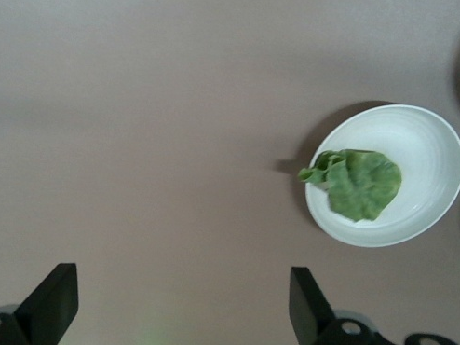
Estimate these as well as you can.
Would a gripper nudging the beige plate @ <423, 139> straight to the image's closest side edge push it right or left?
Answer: right
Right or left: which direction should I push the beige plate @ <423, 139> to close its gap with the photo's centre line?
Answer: left
